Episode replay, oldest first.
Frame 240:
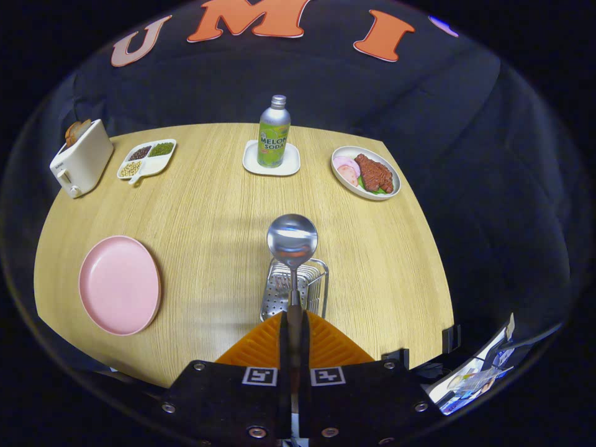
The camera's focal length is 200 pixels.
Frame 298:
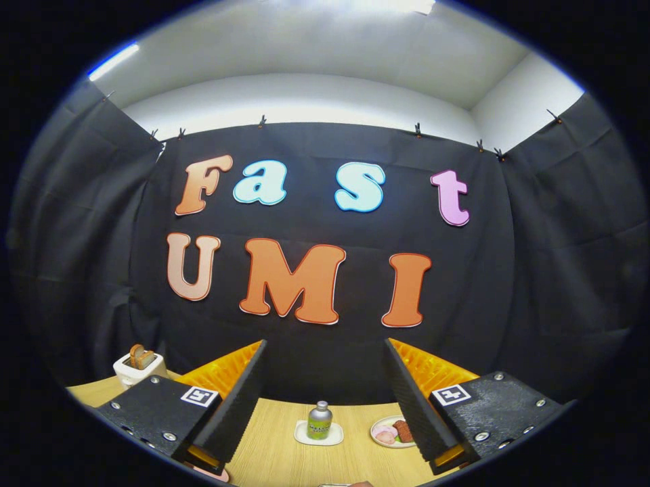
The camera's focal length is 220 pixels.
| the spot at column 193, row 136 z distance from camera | 97.9 centimetres |
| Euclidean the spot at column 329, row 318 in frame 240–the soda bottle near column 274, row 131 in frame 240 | 40.7 centimetres |
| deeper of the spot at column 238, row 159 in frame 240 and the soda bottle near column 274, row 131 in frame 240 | the spot at column 238, row 159 in frame 240 |
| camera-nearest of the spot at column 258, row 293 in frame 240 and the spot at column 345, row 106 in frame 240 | the spot at column 258, row 293 in frame 240 |
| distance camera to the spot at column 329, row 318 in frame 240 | 29.9 centimetres |
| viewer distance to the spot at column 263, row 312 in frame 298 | 74.0 centimetres |
